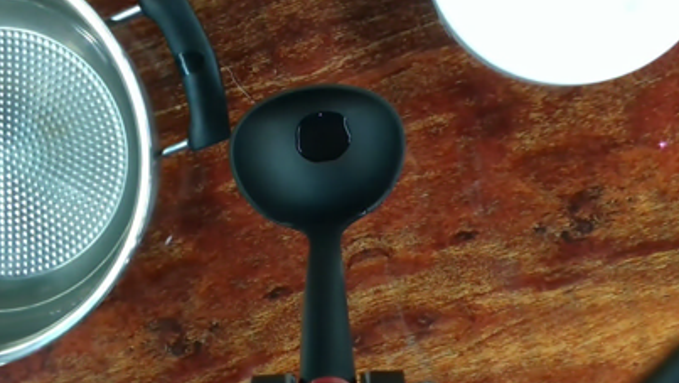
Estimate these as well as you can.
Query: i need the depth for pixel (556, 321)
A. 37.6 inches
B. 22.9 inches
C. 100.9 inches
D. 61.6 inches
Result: B
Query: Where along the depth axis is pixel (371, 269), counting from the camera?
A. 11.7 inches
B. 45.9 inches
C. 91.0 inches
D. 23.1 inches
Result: D
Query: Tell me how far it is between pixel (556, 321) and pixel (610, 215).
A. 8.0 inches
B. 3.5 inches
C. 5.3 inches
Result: B
